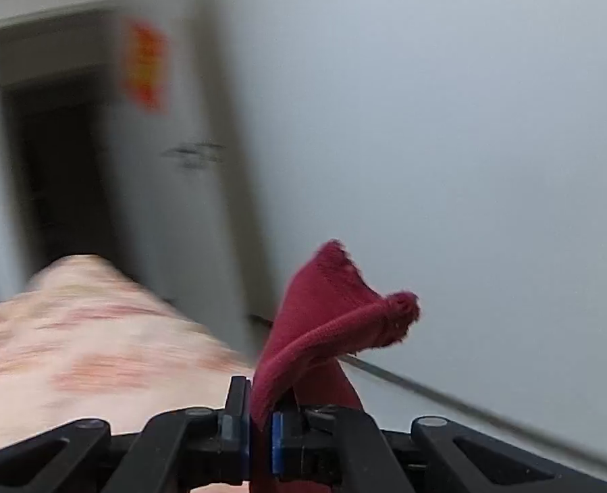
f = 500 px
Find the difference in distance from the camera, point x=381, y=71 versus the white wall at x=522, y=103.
Roughly 39.6 centimetres.
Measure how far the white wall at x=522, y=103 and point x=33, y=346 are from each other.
I get 110.5 centimetres.
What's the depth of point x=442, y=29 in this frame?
The camera is 120.3 centimetres from point x=442, y=29.
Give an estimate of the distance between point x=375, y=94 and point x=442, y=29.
~35.6 centimetres
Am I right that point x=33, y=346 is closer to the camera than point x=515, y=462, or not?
No
